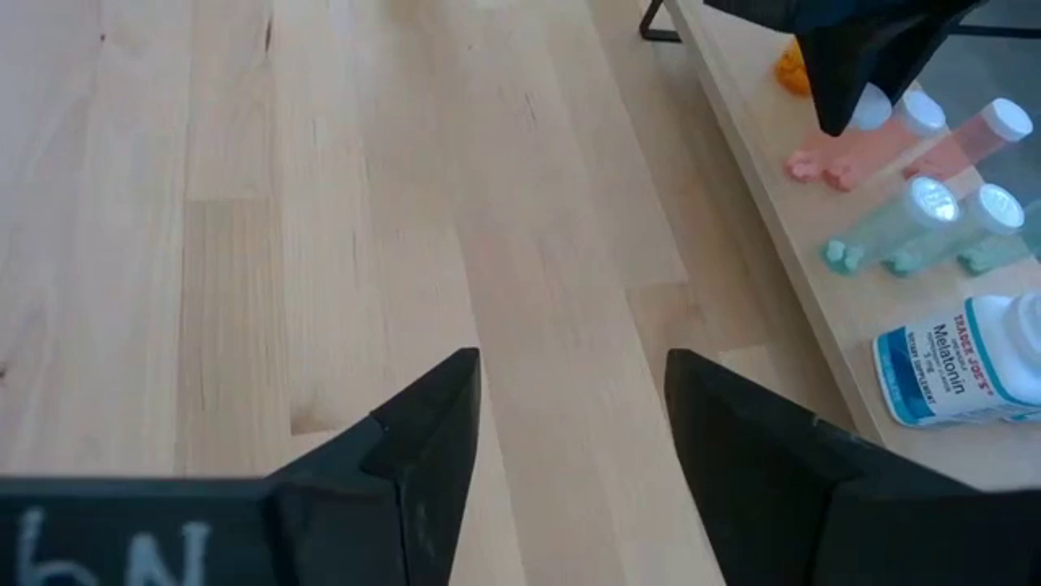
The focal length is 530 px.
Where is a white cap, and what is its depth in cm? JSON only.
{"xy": [923, 116], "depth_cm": 28.4}
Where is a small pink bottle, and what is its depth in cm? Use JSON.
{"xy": [999, 127], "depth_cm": 30.6}
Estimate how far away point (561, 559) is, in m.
0.245
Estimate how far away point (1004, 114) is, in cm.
30.7
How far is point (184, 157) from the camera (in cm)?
28.4
